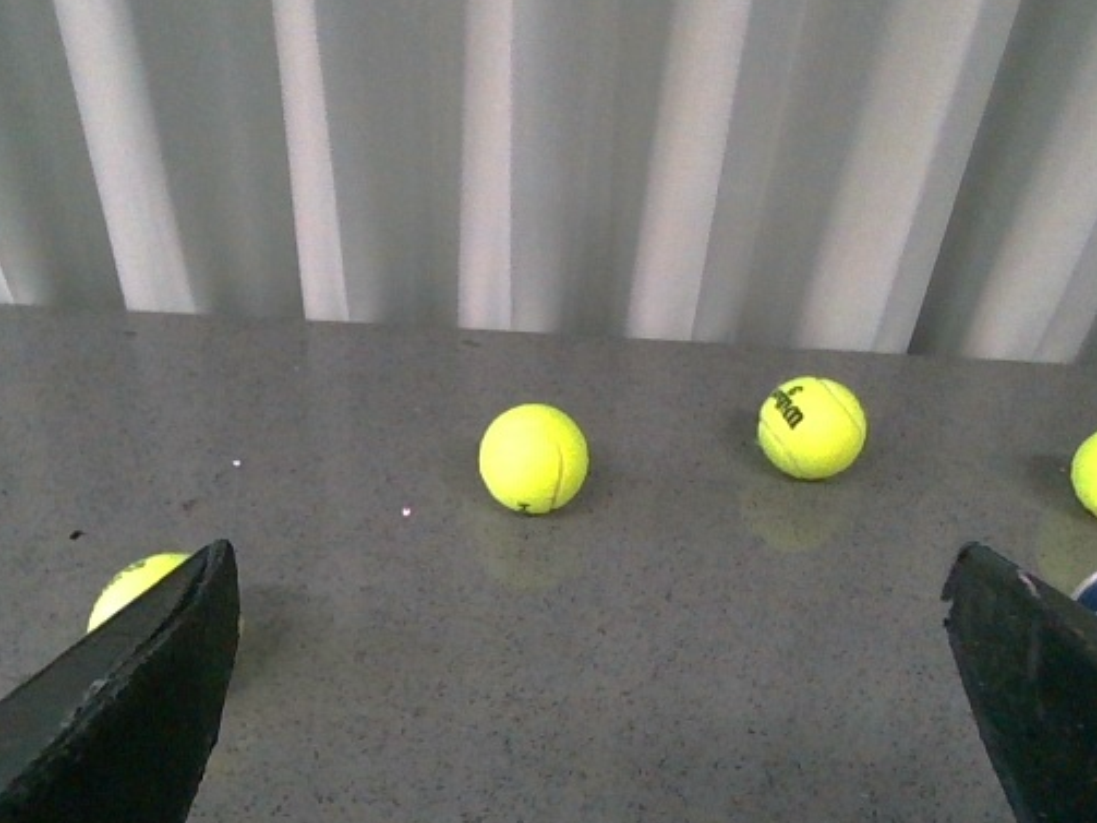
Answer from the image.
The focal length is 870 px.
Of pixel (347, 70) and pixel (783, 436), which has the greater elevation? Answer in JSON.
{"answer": "pixel (347, 70)"}
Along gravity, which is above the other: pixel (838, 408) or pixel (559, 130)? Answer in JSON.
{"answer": "pixel (559, 130)"}
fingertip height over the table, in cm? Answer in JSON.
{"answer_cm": 27.1}
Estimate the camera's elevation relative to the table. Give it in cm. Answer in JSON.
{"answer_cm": 34.2}
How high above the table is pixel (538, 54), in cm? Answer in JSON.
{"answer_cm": 23.1}
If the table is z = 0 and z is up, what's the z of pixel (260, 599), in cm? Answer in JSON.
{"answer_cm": 0.0}
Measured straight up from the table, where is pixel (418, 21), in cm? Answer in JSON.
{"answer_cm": 24.6}
